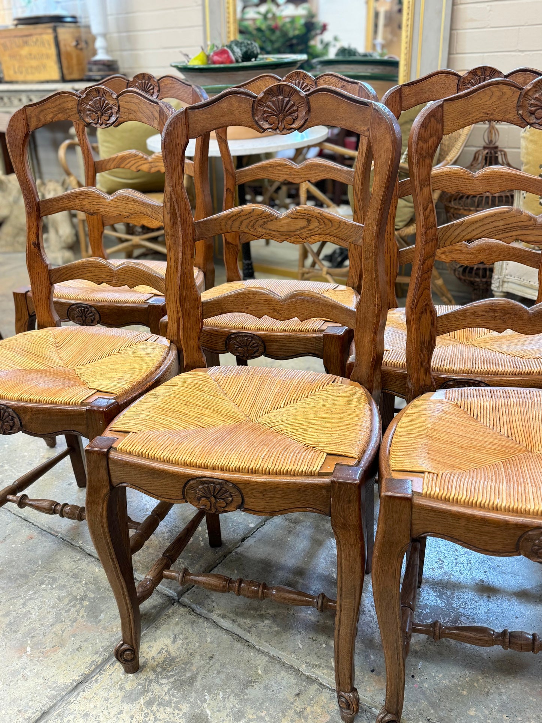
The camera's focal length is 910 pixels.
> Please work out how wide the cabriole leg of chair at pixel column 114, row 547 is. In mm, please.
About 61mm
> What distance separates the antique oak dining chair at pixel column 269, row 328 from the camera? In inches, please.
About 81.7in
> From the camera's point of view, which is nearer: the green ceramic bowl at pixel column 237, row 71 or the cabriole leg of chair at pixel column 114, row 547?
The cabriole leg of chair
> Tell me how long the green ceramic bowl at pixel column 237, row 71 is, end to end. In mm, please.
About 425mm
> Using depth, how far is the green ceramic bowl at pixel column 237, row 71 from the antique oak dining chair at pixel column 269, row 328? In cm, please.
About 144.0cm
